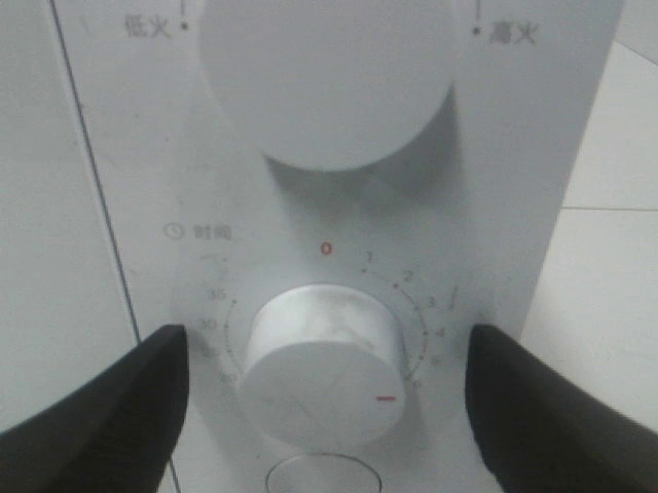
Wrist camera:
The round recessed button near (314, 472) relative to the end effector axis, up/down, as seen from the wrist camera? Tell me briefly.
Target offset 0.052m down.
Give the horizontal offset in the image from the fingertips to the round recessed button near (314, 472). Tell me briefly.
Maybe 0.004m to the left.
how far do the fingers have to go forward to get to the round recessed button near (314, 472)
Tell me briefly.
Close to 0.017m.
